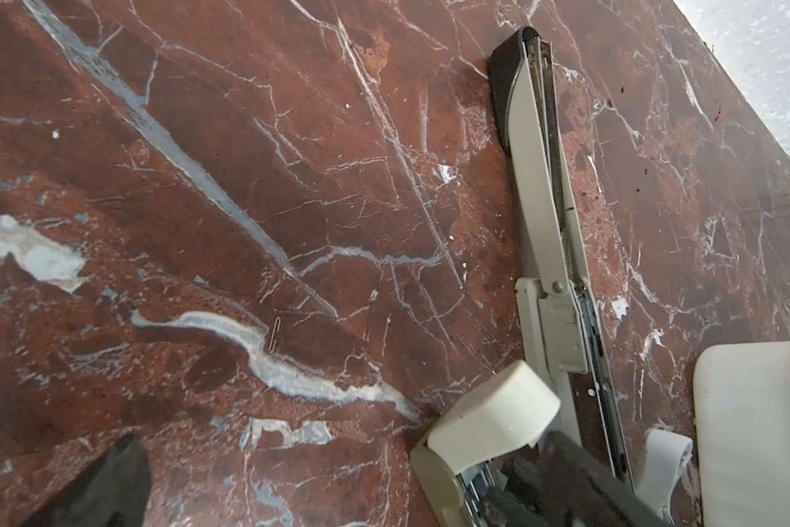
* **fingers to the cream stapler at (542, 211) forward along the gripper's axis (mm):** 143
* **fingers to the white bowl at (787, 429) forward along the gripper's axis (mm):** 110
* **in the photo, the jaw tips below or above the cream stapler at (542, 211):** below
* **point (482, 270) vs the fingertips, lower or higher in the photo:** higher
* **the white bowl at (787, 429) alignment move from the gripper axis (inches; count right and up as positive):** (11.0, -5.4)
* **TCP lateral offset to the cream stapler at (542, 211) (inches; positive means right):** 4.5
